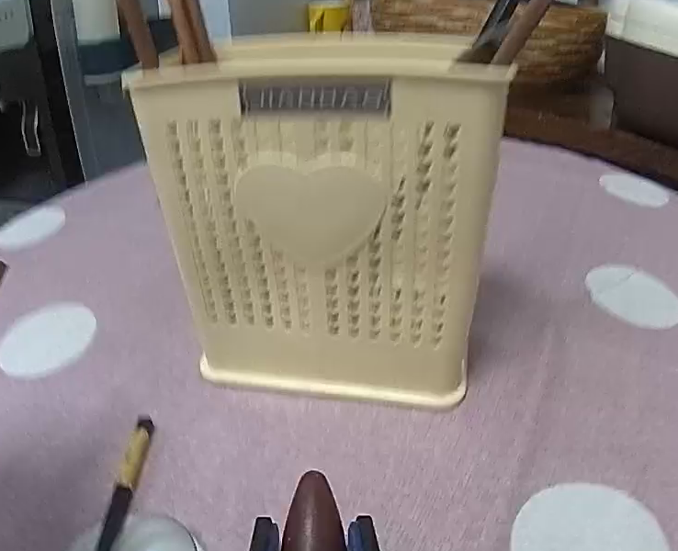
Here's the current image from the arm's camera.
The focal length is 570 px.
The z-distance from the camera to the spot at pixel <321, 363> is 26.3 cm.
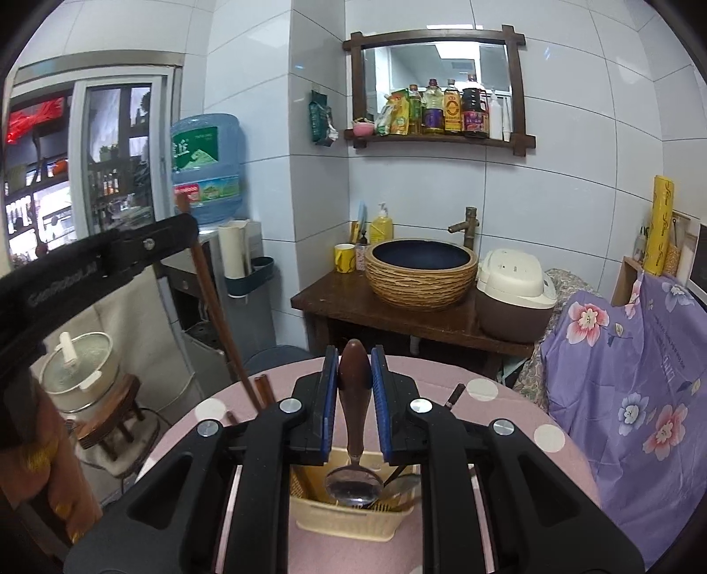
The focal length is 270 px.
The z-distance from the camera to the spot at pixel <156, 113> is 70.7 cm.
